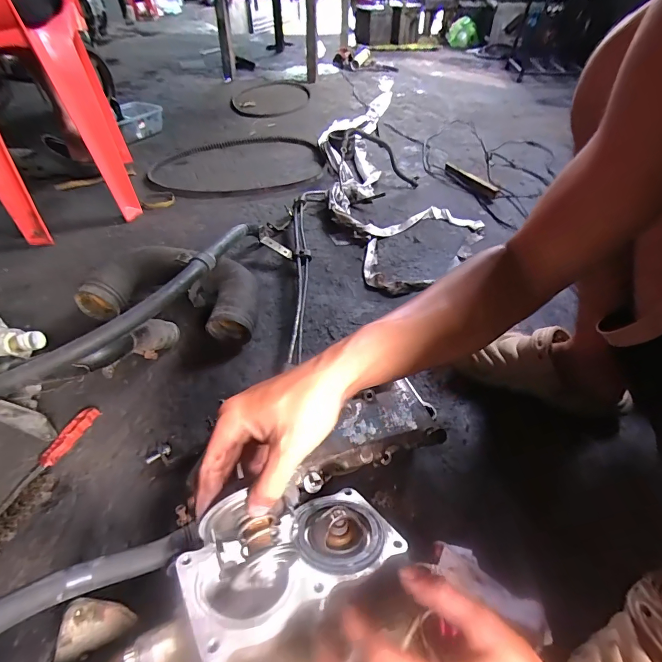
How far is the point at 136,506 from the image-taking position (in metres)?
0.493

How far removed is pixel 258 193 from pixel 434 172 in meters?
0.580

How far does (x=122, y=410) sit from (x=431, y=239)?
76.2 cm

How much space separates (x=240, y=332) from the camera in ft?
2.283

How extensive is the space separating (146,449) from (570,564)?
565 mm

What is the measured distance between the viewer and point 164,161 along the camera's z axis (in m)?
1.305

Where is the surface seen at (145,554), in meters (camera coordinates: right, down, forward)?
(-0.179, 0.215, 0.364)

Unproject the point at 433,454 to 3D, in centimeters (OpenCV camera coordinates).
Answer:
(14.7, 17.7, 54.2)

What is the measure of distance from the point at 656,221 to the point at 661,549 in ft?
1.202

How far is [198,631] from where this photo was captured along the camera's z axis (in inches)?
10.81

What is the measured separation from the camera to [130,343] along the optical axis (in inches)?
22.13

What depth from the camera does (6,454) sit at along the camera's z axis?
536 millimetres

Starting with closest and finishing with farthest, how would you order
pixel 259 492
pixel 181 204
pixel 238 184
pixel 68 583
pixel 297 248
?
1. pixel 259 492
2. pixel 68 583
3. pixel 297 248
4. pixel 181 204
5. pixel 238 184

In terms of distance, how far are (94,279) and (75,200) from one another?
602mm

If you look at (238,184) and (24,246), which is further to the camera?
(238,184)

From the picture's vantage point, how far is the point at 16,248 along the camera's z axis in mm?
898

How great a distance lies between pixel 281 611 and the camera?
0.291 meters

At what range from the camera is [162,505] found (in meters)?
0.499

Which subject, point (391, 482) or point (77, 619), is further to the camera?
point (391, 482)

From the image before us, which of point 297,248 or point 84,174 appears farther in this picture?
point 84,174

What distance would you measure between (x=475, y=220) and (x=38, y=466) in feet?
3.413

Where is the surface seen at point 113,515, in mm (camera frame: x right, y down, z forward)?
(-279, 236, 482)

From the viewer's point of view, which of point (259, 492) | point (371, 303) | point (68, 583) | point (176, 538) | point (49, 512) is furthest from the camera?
point (371, 303)
